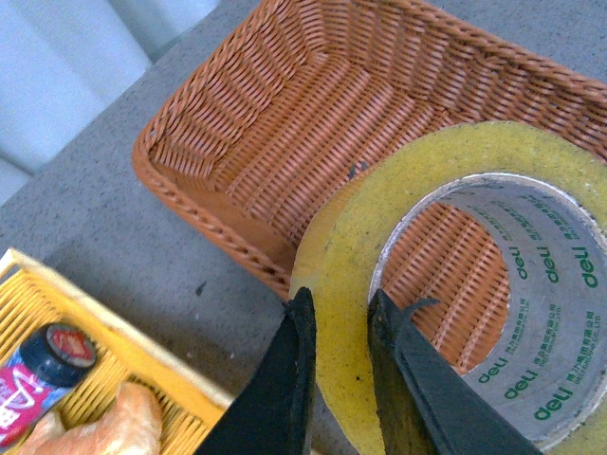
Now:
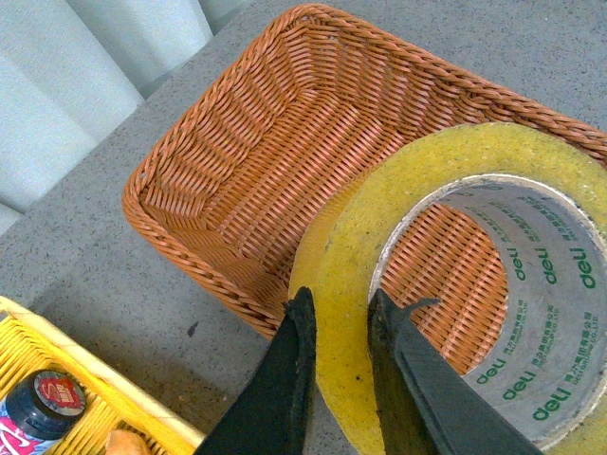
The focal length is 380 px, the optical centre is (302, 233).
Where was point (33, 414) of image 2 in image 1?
[46, 362]
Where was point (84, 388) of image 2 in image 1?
[95, 342]
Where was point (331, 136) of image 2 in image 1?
[341, 99]
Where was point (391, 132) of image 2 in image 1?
[402, 96]
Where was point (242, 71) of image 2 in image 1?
[252, 30]
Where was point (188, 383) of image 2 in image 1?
[196, 340]
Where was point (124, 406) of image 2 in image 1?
[135, 358]
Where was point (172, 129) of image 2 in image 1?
[181, 87]
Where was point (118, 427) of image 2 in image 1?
[128, 379]
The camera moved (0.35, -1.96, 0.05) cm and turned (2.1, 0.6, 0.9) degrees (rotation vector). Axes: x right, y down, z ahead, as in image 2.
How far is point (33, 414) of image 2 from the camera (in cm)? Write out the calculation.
Same point in image 1: (46, 362)
Lens distortion: small
Without the rotation = (46, 362) rotated by (-2.1, -0.6, -0.9) degrees = (39, 383)
Parallax in y = 383 - 414 = -31 px
Pixels from centre = 383 - 233 = 150 px
Depth = (focal length · move down - pixels from centre · move ahead) / parallax = (380 · (-1.96) - 150 · 0.05) / (-31) = (-744.8 - 7.5) / (-31) = -752.3 / (-31) = 24.3 cm
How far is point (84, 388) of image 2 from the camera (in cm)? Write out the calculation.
Same point in image 1: (95, 342)
Lens distortion: small
Without the rotation = (95, 342) rotated by (-2.1, -0.6, -0.9) degrees = (89, 361)
Parallax in y = 361 - 388 = -27 px
Pixels from centre = 361 - 233 = 128 px
Depth = (focal length · move down - pixels from centre · move ahead) / parallax = (380 · (-1.96) - 128 · 0.05) / (-27) = (-744.8 - 6.4) / (-27) = -751.2 / (-27) = 27.8 cm
